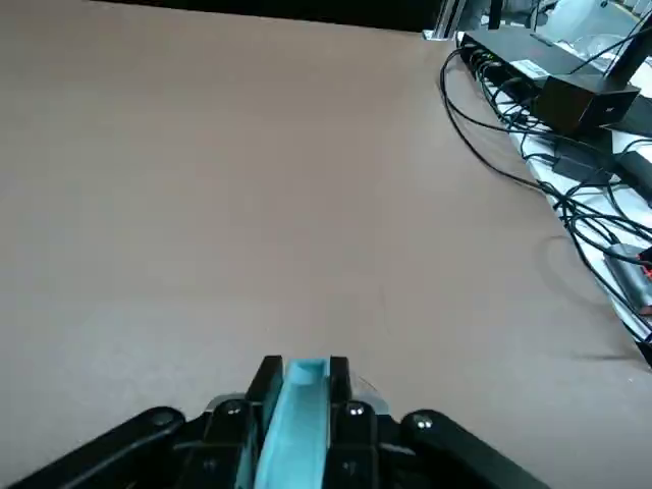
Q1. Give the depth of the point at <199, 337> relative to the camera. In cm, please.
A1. Around 39.5 cm.

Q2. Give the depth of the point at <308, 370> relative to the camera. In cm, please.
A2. Around 15.8 cm.

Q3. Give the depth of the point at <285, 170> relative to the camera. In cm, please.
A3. Around 57.6 cm.

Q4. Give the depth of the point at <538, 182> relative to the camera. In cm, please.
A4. Around 63.5 cm.

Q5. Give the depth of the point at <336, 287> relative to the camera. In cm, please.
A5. Around 45.5 cm.

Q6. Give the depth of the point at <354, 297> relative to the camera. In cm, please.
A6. Around 44.9 cm.

